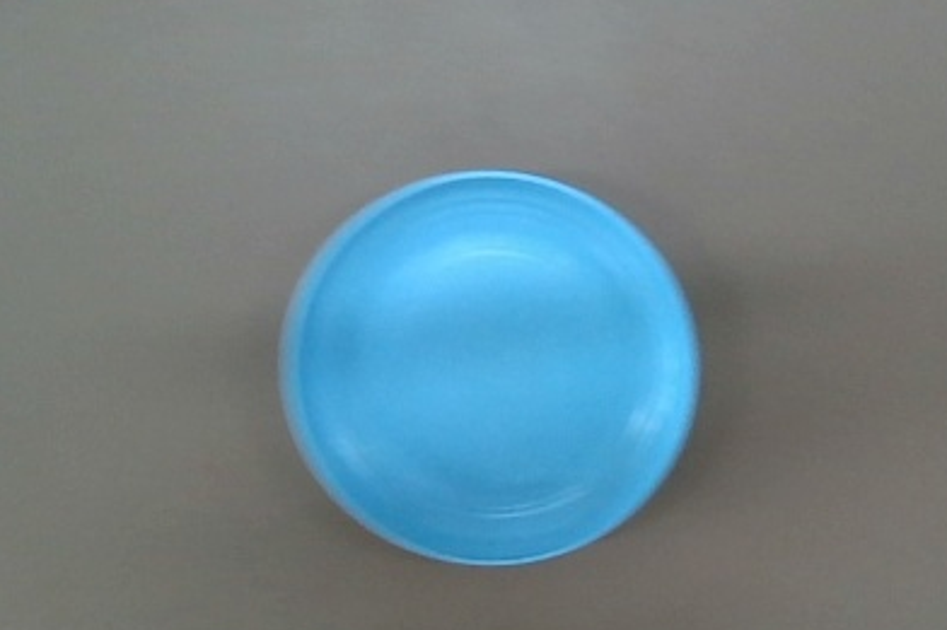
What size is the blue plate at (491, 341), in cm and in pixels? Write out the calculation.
Physical size ≈ 19.9 cm
Edge pixels: (281, 368), (696, 368)
Apparent size = 696 - 281 = 415 px
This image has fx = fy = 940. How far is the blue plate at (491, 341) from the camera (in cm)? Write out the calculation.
Depth = focal length × physical size / apparent size = 940 × 19.9 / 415 = 45.1 cm
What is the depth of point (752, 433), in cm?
49.3
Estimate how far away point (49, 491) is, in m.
0.480
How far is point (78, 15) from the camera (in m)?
0.429
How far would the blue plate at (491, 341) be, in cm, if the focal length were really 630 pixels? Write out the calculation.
Depth = focal length × physical size / apparent size = 630 × 19.9 / 415 = 30.2 cm
